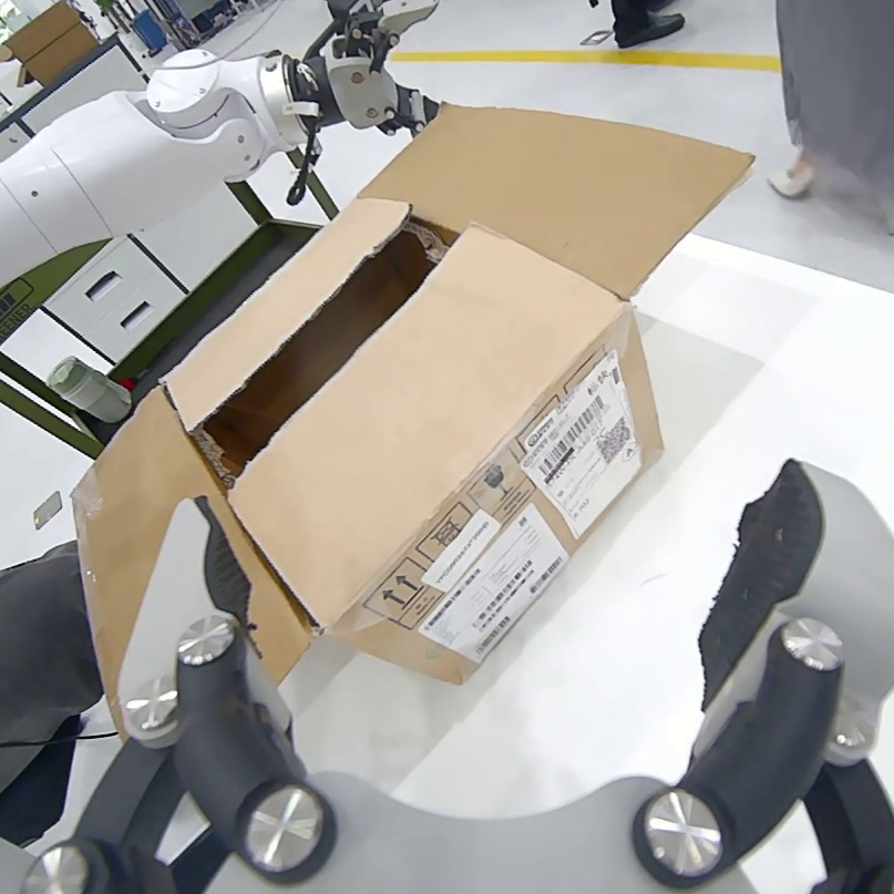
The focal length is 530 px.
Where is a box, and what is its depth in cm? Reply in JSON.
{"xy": [439, 401], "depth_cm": 28.8}
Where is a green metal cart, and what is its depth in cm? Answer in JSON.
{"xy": [6, 315], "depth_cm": 71.1}
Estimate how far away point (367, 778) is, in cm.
37.6
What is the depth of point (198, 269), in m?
1.774
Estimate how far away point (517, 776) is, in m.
0.339
